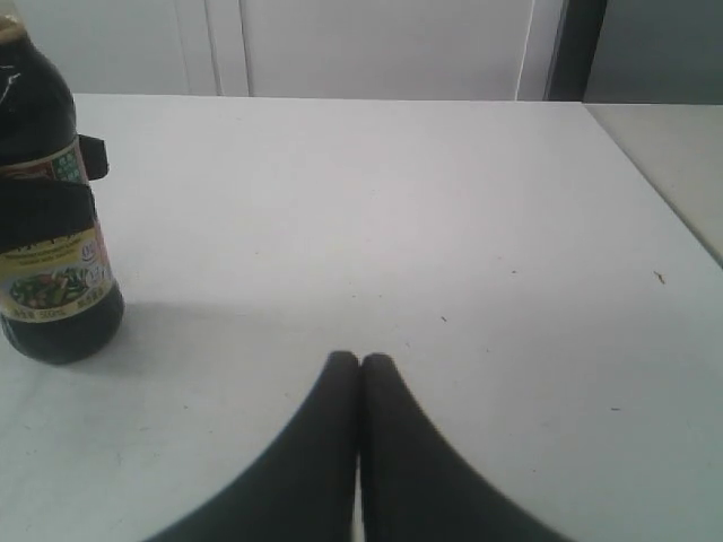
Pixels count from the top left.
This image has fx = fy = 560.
Operator: Given 100 centimetres, is point column 481, row 129 nearer the camera than that? Reply YES or NO.
Robot: YES
Operator: Need depth of point column 183, row 16 from the camera. Spell it out.
Robot: one hundred two centimetres
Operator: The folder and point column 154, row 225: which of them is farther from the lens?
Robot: folder not found
Operator: Tell me the distance from the viewpoint to the bottle. Spell it out.
Robot: thirty centimetres
